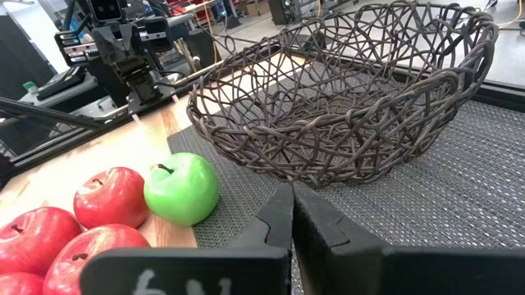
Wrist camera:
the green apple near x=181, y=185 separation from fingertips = 188 millimeters
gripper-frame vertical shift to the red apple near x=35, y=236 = 123 millimeters down
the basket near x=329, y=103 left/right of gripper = right
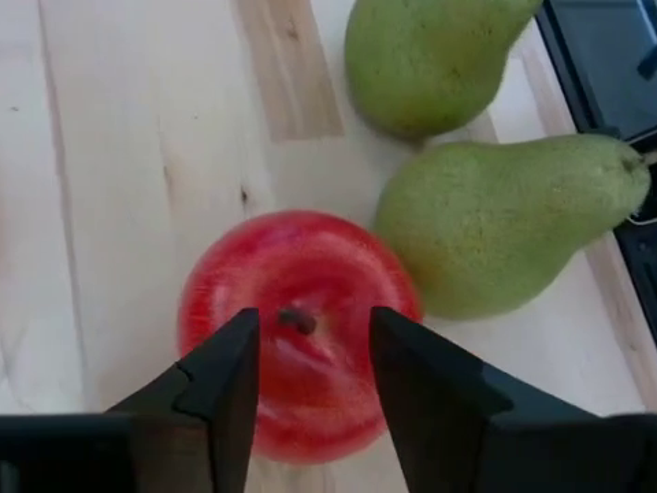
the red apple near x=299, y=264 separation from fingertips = 20 millimeters
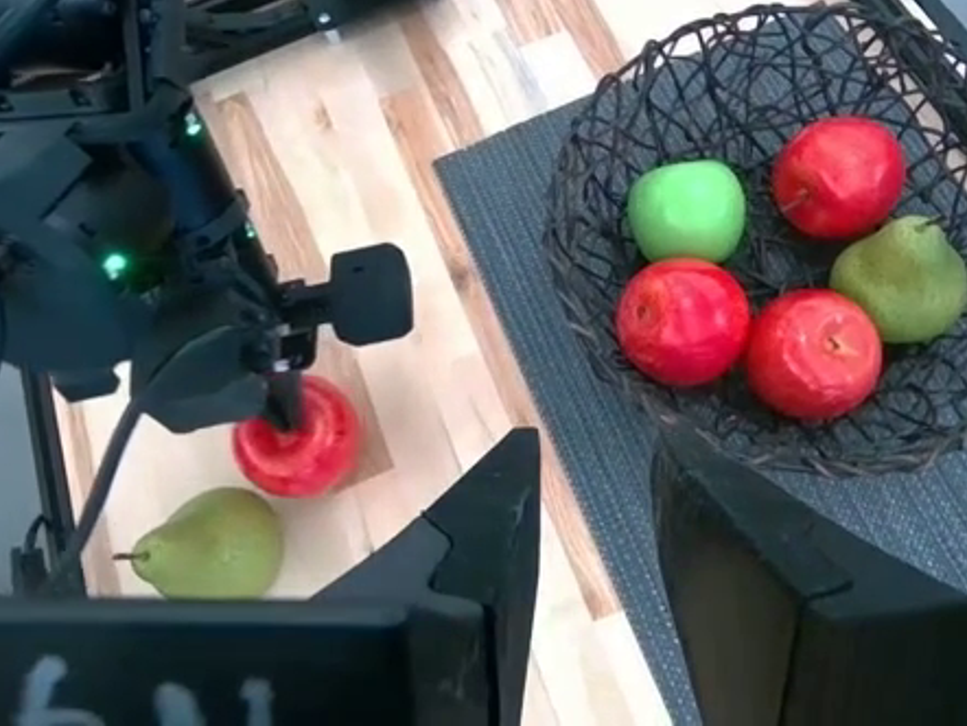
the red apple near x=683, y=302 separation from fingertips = 334 millimeters
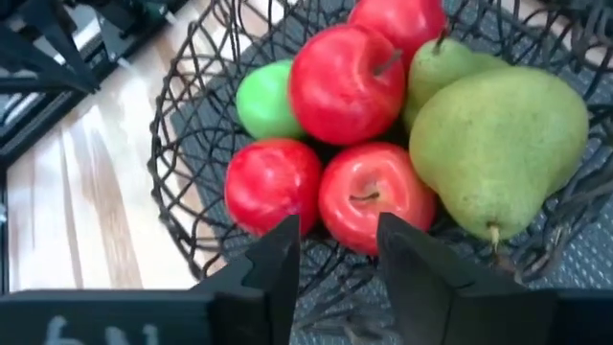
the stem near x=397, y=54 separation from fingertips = 148 millimeters
